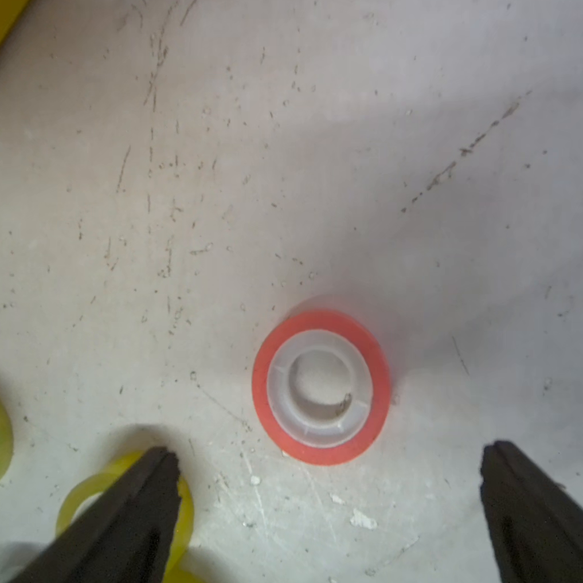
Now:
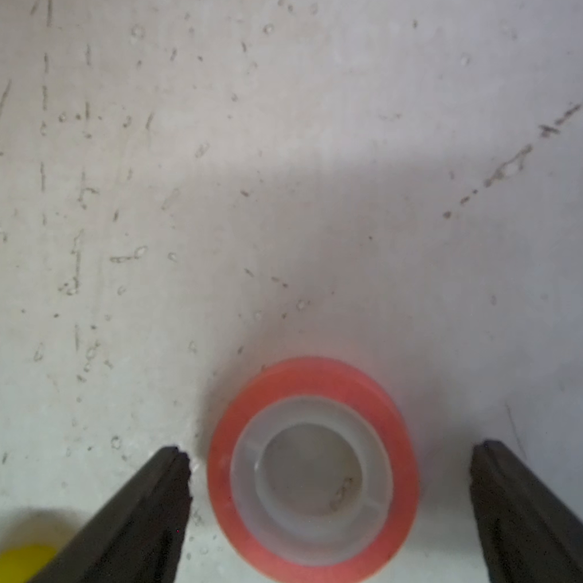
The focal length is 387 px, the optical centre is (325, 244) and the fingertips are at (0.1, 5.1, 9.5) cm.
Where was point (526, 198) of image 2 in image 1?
[454, 195]
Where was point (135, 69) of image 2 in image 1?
[205, 133]
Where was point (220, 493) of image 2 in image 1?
[261, 402]
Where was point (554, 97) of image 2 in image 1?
[467, 130]
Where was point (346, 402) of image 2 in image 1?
[340, 333]
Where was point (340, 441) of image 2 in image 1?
[338, 361]
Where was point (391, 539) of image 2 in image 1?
[373, 427]
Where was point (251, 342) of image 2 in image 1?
[280, 302]
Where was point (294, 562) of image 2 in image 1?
[311, 446]
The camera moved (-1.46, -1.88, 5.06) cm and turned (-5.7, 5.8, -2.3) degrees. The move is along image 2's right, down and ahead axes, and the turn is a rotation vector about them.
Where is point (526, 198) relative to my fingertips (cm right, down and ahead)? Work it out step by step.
Match in image 1: (454, 195)
Lens distortion: small
Without the rotation = (454, 195) rotated by (5.7, -5.8, 2.3) degrees = (416, 162)
Disparity in x = 416 - 526 = -110 px
Pixels from centre = 416 - 325 = 91 px
Depth = (focal length × move right - pixels from centre × move ahead) / disparity = (387 × (-1.46) - 91 × 5.06) / (-110) = (-565.02 - 460.46) / (-110) = -1025.48 / (-110) = 9.3 cm
Right of the camera = (x - centre x) × depth / focal length = (526 - 325) × 9.3 / 387 = 4.8 cm
Down from the camera = (y - centre y) × depth / focal length = (198 - 244) × 9.3 / 387 = -1.1 cm
Offset = (right, down, depth) - fingertips = (4.8, -1.1, 9.3) - (0.1, 5.1, 9.5) = (4.7, -6.2, -0.2) cm
If I closed now, would that point be between the fingertips? no
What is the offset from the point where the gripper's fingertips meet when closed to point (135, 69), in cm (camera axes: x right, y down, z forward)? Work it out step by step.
Match in image 1: (205, 133)
Lens distortion: small
Without the rotation = (205, 133) rotated by (5.7, -5.8, 2.3) degrees = (161, 79)
Disparity in x = 161 - 135 = 26 px
Pixels from centre = 161 - 325 = -164 px
Depth = (focal length × move right - pixels from centre × move ahead) / disparity = (387 × (-1.46) - (-164) × 5.06) / 26 = (-565.02 - (-829.84)) / 26 = 264.82 / 26 = 10.2 cm
Right of the camera ≈ -5.0 cm
Down from the camera ≈ -4.3 cm
Offset = (right, down, depth) - fingertips = (-5.0, -4.3, 10.2) - (0.1, 5.1, 9.5) = (-5.1, -9.4, 0.7) cm
If I closed now, would that point be between the fingertips? no
